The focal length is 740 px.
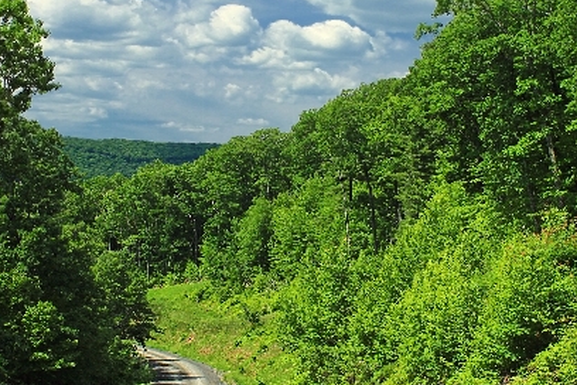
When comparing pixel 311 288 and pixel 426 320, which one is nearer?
pixel 426 320

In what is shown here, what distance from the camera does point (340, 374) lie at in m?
27.6

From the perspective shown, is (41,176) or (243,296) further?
(243,296)

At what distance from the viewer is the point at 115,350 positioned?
3782 centimetres

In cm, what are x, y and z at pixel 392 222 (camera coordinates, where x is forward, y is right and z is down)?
(5616, 774, 222)

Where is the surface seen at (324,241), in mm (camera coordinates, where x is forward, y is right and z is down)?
(57952, 2722, 3740)

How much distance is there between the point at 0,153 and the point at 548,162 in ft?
65.7

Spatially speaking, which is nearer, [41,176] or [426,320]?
[426,320]

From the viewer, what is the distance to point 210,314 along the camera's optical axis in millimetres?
78717

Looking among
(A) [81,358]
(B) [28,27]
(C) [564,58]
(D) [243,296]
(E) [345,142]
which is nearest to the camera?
(B) [28,27]

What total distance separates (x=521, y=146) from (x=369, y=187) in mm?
28266

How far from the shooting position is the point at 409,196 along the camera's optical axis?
4600 cm

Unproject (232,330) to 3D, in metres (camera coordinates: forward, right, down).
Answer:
(68.98, -5.30, 12.75)

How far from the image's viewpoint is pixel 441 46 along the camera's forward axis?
30.1 meters

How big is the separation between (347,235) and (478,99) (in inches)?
970

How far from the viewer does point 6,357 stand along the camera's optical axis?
2541 cm

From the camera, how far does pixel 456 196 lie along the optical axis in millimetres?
35878

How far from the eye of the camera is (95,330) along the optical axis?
31.6 m

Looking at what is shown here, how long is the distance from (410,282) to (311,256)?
22.7m

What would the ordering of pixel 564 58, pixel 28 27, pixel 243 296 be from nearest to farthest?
pixel 28 27 < pixel 564 58 < pixel 243 296

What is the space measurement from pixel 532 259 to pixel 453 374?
3.59 m

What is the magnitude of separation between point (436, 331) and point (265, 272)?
57.7 meters

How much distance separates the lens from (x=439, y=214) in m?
35.7
